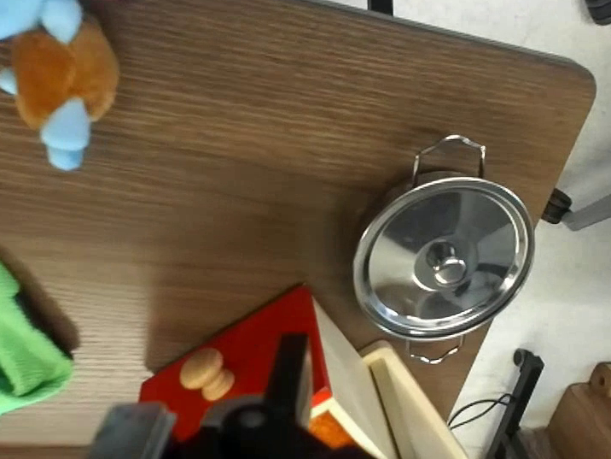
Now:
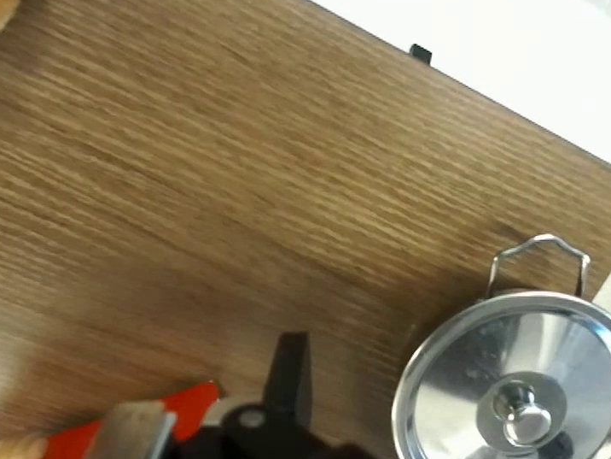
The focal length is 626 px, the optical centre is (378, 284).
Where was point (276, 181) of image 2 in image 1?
[320, 140]
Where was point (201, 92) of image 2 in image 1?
[253, 92]
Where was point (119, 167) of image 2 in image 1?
[207, 159]
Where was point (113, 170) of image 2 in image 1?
[204, 161]
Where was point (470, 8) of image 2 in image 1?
out of view
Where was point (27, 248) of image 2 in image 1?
[158, 228]
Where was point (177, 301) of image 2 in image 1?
[268, 238]
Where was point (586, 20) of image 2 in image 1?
out of view
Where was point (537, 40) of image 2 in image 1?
out of view
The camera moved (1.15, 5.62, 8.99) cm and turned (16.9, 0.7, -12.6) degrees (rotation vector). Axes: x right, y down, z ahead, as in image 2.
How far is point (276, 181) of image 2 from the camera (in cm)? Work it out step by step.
Match in image 1: (320, 140)
Lens distortion: small
Without the rotation = (320, 140) rotated by (-16.9, -0.7, 12.6) degrees = (326, 316)
Parallax in y = 316 − 181 = 135 px
Pixels from centre = 316 − 284 = 32 px
Depth = (focal length × move down − pixels from centre × move ahead) ÷ parallax = (626 × 5.62 − 32 × 8.99) ÷ 135 = (3518.12 − 287.68) ÷ 135 = 3230.44 ÷ 135 = 23.9 cm
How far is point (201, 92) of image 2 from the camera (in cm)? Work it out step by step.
Match in image 1: (253, 92)
Lens distortion: small
Without the rotation = (253, 92) rotated by (-16.9, -0.7, 12.6) degrees = (275, 259)
Parallax in y = 259 − 92 = 167 px
Pixels from centre = 259 − 284 = -25 px
Depth = (focal length × move down − pixels from centre × move ahead) ÷ parallax = (626 × 5.62 − (-25) × 8.99) ÷ 167 = (3518.12 − (-224.75)) ÷ 167 = 3742.87 ÷ 167 = 22.4 cm
